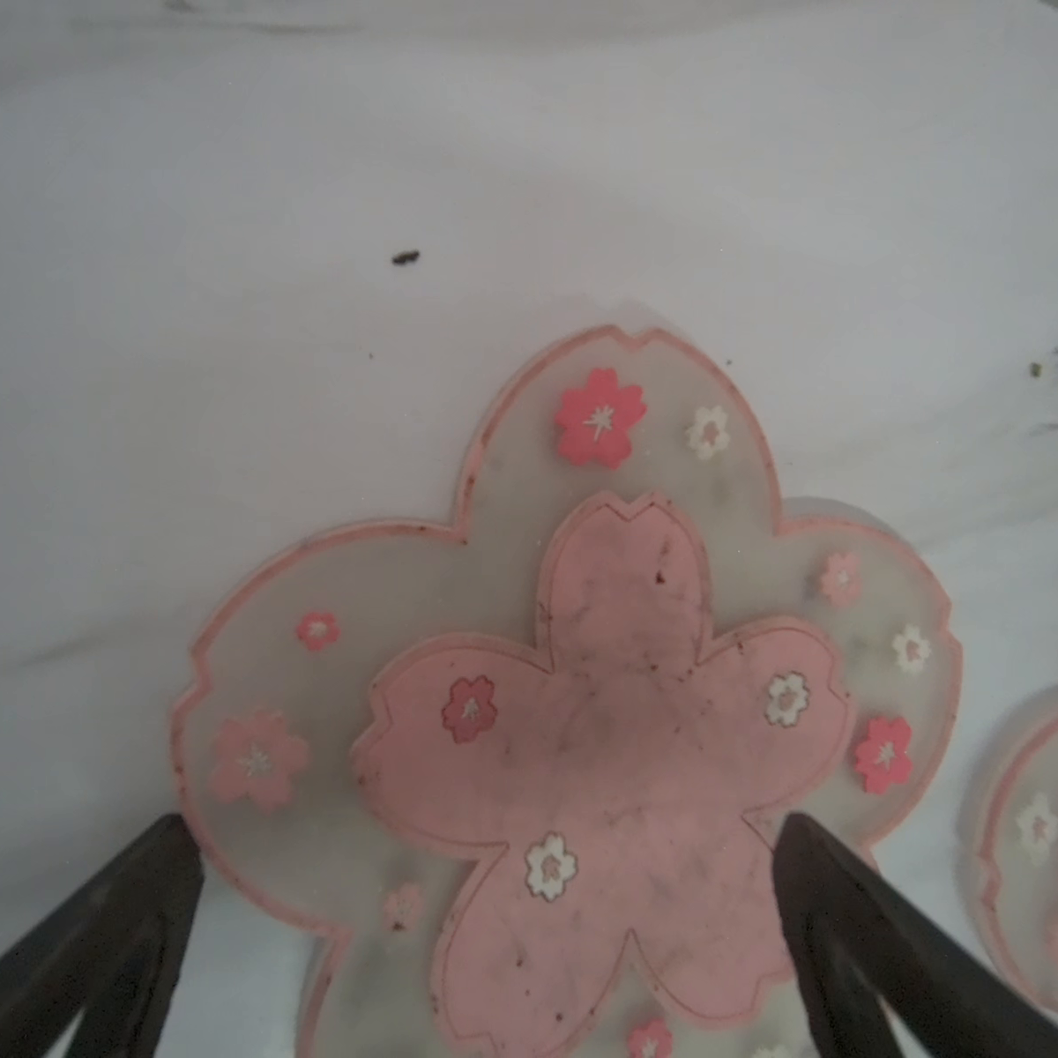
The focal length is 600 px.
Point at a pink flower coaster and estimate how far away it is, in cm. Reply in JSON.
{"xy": [510, 718], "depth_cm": 10.6}
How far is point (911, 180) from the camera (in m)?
0.130
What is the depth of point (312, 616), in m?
0.099
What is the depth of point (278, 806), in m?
0.097
